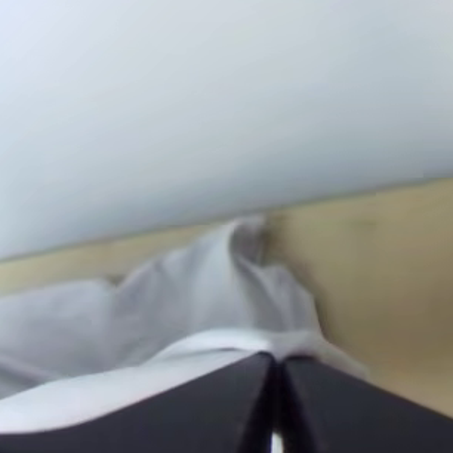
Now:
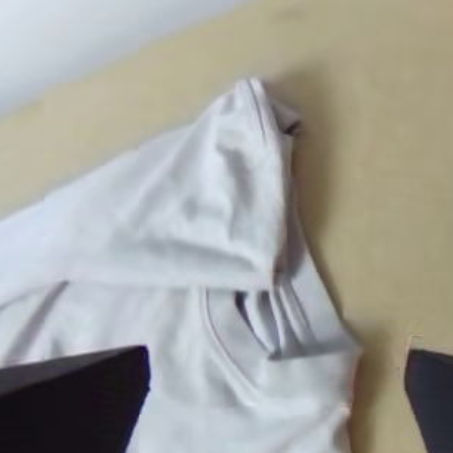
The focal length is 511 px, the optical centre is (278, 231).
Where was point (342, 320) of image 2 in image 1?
out of view
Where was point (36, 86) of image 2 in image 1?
[105, 225]
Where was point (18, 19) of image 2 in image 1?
[100, 164]
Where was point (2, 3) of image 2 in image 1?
[87, 146]
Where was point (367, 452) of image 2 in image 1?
out of view
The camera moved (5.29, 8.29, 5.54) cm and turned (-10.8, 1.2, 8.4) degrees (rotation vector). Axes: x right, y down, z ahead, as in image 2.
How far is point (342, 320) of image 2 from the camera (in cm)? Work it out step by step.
In image 1: out of view, so can't triangulate
Depth: about 28.7 cm
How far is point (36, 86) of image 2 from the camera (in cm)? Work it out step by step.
In image 1: (105, 225)
Lens distortion: too large to triangulate
Depth: about 53.6 cm
